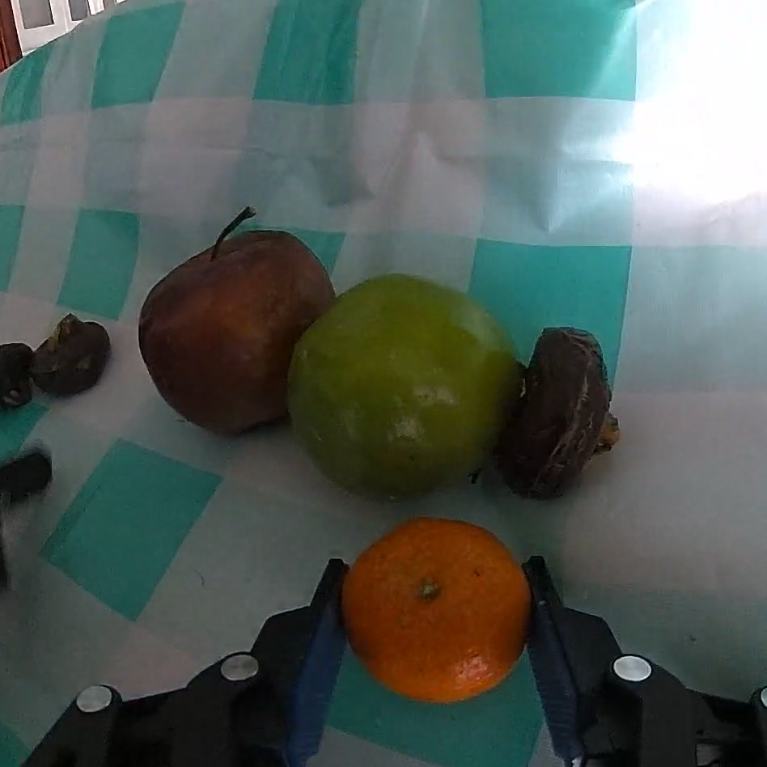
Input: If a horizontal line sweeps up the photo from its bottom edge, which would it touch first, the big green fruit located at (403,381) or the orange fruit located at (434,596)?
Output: the orange fruit
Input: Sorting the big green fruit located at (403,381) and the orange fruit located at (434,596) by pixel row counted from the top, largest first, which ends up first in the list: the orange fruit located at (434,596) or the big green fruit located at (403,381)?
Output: the orange fruit
